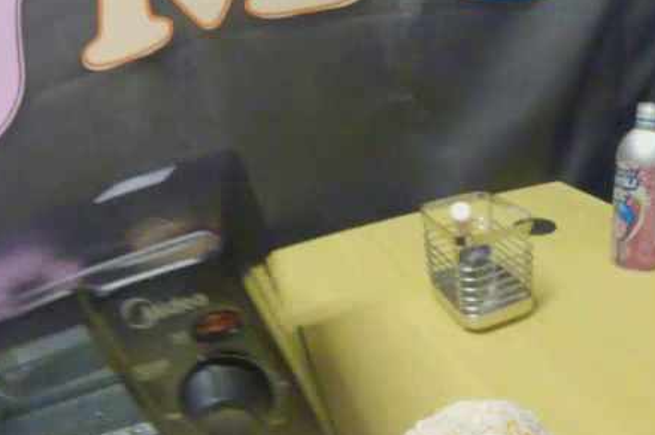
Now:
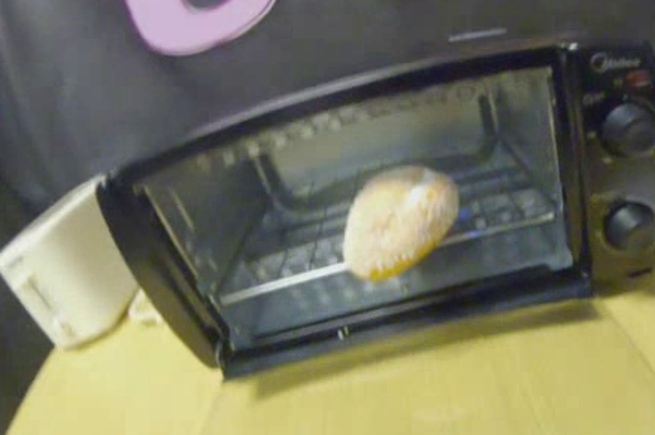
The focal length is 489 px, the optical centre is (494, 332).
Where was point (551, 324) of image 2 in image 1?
out of view
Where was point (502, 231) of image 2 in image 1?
out of view
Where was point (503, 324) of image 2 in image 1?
out of view
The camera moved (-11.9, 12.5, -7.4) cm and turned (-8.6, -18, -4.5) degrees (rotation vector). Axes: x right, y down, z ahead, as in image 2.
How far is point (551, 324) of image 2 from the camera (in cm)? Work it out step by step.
Match in image 1: out of view, so can't triangulate
Estimated depth ≈ 33.4 cm
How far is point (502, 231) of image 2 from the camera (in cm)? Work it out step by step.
Match in image 1: out of view, so can't triangulate
Estimated depth ≈ 32.6 cm
